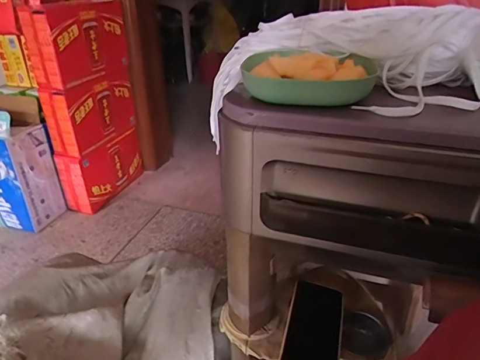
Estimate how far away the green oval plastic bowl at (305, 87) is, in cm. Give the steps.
Edge pixels: (240, 71), (377, 78)
True size ≈ 14.9 cm
Size in the image = √((377 - 240)² + (78 - 71)²) = 137 px
Focal length ≈ 380 px
Distance from the camera = focal length · true size / size in the image = 380 · 14.9 / 137 = 41.3 cm
